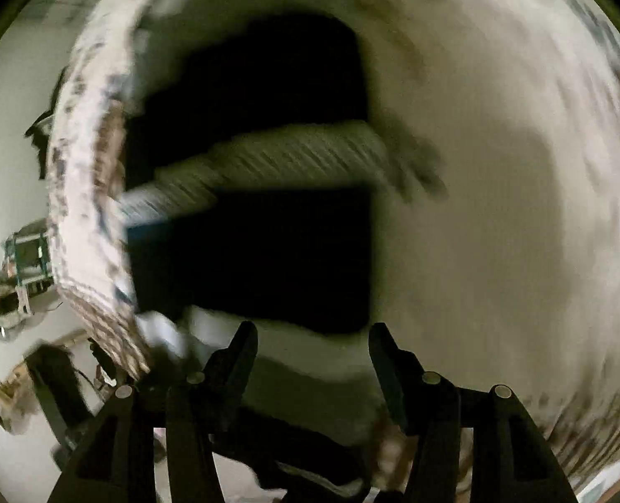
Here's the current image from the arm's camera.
| the spot at [195, 200] vs the spot at [144, 366] closest | the spot at [195, 200] |
| the spot at [135, 129] compared to the spot at [186, 368], nearer | the spot at [135, 129] |
| the spot at [377, 448] depth value | 0.151 m |
| the spot at [156, 87] z distance from camera | 0.156 m |
| the spot at [134, 94] observed depth | 0.162 m |
